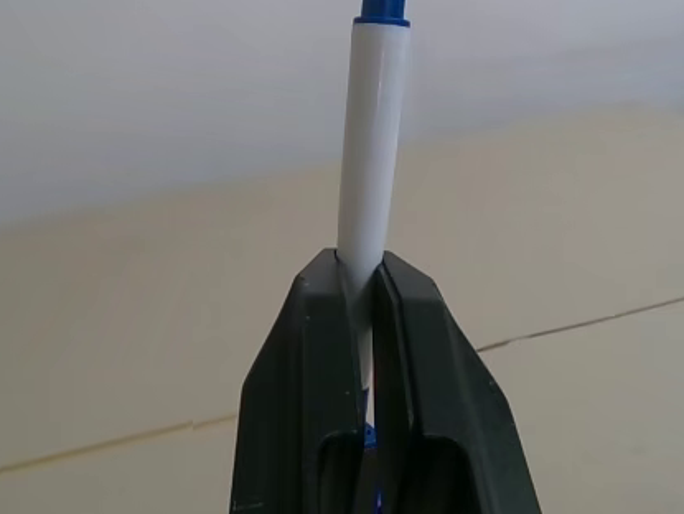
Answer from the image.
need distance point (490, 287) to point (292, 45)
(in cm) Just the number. 56.8
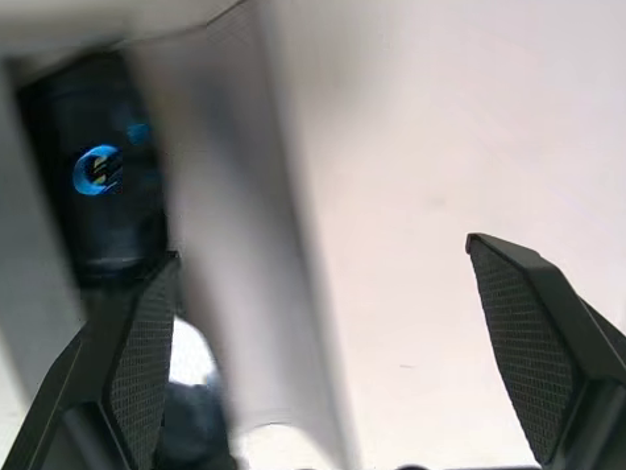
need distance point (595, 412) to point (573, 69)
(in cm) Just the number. 23.7
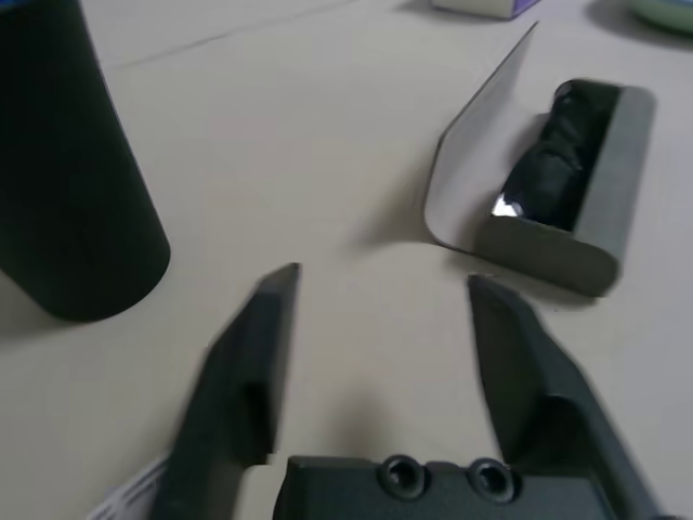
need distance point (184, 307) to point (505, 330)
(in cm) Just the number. 15.2
